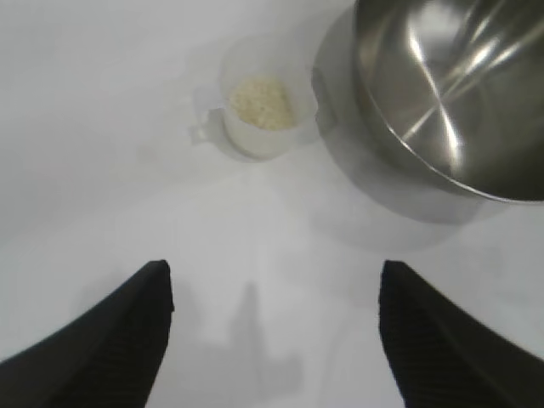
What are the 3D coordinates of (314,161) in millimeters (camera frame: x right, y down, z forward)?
(30, -25, 361)

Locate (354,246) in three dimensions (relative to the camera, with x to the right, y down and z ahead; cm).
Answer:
(6.1, 4.2, 34.7)

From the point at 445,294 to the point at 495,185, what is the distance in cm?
9.7

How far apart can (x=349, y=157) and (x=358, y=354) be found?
15.5 cm

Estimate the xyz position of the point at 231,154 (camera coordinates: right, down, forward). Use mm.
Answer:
(-37, -31, 352)

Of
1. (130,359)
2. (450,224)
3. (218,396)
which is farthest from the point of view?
(450,224)

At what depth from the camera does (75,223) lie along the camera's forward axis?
31.9 cm

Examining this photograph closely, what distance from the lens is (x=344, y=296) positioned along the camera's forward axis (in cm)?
33.5

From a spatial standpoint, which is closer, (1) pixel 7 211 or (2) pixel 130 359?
(2) pixel 130 359

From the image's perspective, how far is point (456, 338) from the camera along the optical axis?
0.267ft

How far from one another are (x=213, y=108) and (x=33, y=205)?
152mm

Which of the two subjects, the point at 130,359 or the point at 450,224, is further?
the point at 450,224

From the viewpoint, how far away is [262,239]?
337mm

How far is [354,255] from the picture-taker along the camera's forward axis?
345 millimetres

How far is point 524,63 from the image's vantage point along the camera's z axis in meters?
0.378

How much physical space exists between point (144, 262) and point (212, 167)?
8.8cm

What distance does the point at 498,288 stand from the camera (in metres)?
0.356

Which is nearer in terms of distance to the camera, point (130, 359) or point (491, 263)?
point (130, 359)

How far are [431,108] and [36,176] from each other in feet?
1.063

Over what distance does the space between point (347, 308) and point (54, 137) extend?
10.06 inches

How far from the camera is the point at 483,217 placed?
372 mm

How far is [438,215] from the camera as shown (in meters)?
0.366

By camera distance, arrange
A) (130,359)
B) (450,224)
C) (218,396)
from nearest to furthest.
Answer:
(130,359)
(218,396)
(450,224)
